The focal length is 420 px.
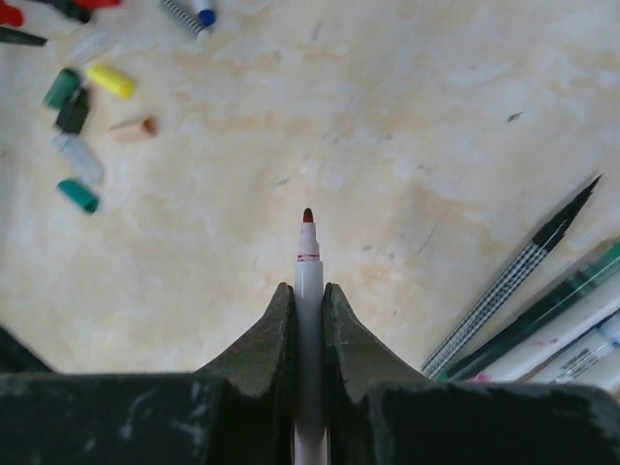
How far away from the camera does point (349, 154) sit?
0.220 meters

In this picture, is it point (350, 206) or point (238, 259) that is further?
point (238, 259)

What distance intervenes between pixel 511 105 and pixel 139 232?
0.239 m

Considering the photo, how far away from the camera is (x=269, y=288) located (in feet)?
0.824

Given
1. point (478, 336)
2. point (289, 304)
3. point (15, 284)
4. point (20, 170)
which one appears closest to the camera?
point (289, 304)

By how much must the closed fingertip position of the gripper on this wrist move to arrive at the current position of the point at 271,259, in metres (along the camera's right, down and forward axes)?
(-0.024, -0.006, 0.099)

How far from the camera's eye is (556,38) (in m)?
0.174

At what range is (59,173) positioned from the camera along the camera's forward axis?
1.039ft

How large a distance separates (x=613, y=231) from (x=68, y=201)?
0.342m

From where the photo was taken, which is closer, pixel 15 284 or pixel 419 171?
pixel 419 171

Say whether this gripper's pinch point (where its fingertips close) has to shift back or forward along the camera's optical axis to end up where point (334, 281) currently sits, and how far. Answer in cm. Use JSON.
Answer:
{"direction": "forward", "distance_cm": 8.4}

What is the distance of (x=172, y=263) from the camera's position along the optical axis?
0.281m

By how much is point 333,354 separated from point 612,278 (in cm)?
15.1

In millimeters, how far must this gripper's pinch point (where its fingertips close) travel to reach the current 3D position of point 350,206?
85

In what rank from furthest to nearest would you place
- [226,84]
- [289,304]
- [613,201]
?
[226,84], [613,201], [289,304]

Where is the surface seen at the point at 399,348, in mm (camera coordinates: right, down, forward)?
(48, 62, 222)

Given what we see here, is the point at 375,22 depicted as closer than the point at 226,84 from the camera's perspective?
Yes

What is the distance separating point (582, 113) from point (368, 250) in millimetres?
115

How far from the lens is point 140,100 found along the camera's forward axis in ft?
0.900

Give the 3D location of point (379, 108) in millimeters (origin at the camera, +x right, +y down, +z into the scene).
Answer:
(35, -63, 210)

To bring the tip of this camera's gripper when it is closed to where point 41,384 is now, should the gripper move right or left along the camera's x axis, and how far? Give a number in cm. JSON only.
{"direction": "left", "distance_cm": 2.3}

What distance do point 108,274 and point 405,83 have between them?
0.242 meters

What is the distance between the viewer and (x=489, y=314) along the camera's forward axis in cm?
19.8

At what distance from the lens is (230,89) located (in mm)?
245

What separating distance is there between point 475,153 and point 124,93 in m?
0.218

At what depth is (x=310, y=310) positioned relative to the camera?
0.379 ft

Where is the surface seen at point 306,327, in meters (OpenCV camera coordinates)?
(-0.001, 0.023, 0.100)
